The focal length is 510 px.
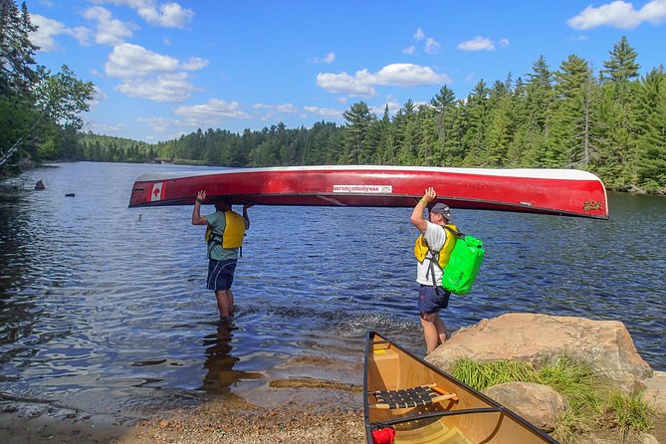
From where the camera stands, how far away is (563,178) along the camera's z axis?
7254 millimetres

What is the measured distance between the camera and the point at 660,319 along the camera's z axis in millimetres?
10156

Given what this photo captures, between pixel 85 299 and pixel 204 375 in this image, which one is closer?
pixel 204 375

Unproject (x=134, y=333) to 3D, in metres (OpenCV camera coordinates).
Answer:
(-3.25, 1.84, 8.28)

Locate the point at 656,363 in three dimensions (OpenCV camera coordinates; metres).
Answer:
(4.89, 2.14, 7.63)

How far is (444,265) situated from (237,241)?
149 inches

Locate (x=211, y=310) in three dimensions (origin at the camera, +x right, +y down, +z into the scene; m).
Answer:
(-2.34, 1.70, 9.75)

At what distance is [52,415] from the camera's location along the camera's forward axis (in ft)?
17.6

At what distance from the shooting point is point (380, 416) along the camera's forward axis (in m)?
4.33

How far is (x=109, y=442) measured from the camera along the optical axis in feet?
15.6

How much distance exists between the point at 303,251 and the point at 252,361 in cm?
1048

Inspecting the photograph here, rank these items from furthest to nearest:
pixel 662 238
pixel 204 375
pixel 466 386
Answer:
1. pixel 662 238
2. pixel 204 375
3. pixel 466 386

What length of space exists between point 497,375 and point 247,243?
1466cm

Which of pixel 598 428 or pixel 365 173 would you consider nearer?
pixel 598 428

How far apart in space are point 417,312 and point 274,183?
4074 millimetres

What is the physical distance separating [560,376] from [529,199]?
110 inches

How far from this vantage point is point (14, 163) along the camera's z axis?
135 feet

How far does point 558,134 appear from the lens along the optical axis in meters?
59.5

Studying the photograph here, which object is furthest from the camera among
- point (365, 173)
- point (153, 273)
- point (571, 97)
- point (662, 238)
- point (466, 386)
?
point (571, 97)

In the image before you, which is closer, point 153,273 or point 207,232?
point 207,232

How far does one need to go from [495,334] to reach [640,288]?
29.3ft

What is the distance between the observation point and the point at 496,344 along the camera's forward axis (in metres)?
6.06

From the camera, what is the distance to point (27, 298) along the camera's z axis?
33.2 ft
